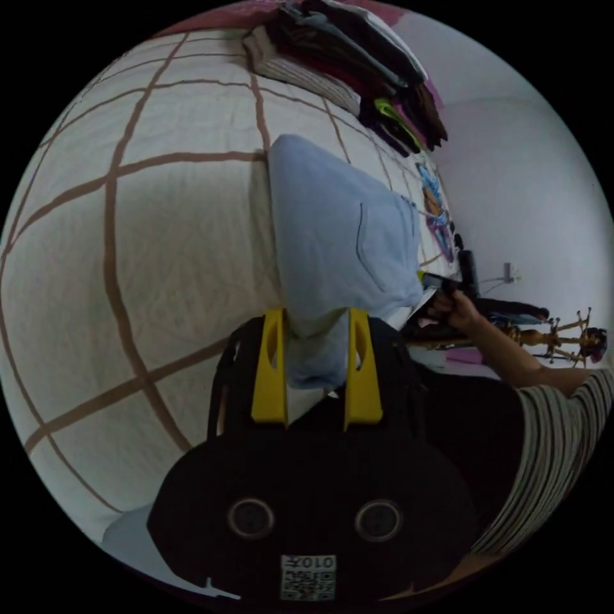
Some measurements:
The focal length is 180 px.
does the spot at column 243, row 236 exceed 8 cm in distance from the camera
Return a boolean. True
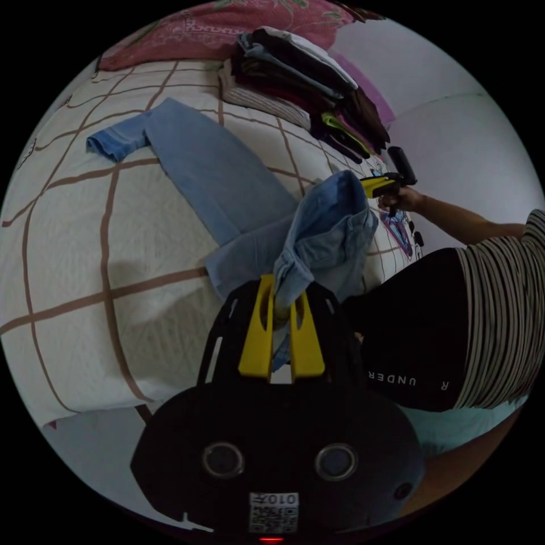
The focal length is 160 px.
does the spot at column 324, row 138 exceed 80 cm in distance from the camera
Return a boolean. False
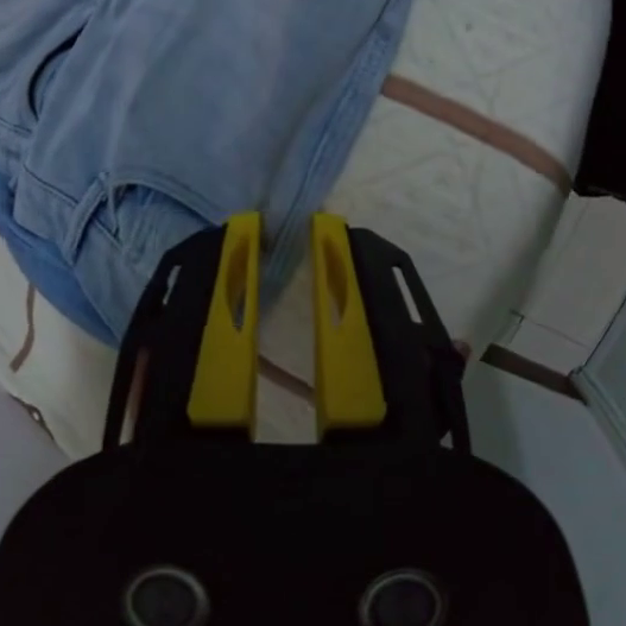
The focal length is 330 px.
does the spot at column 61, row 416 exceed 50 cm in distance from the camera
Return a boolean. False
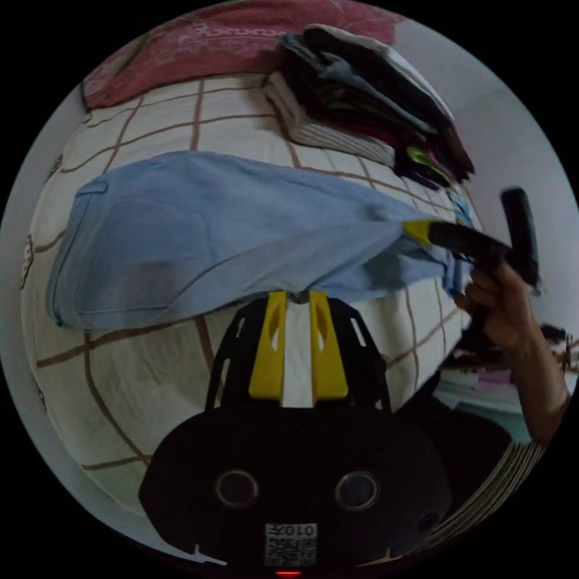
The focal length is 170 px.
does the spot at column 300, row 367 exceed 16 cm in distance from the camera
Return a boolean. True
